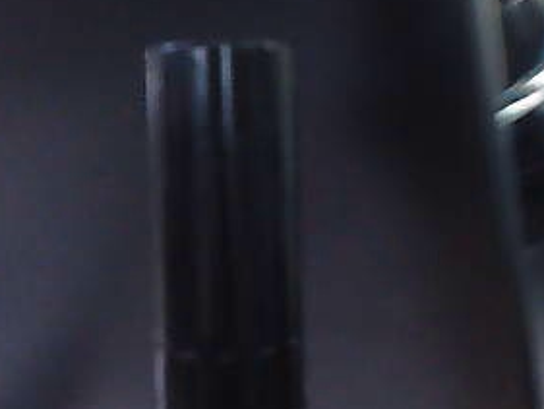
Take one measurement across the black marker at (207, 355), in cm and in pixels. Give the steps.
Physical size ≈ 1.4 cm
Opposite edges: (156, 357), (301, 354)
Size in the image = √((301 - 156)² + (357 - 354)²) = 145 px
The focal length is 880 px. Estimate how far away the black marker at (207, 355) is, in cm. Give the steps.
Distance = focal length · physical size / size in the image = 880 · 1.4 / 145 = 8.5 cm
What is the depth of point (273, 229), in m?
0.083
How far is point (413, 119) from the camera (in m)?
0.131
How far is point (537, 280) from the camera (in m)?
0.318
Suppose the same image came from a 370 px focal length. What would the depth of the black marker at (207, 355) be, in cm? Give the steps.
Distance = focal length · physical size / size in the image = 370 · 1.4 / 145 = 3.6 cm
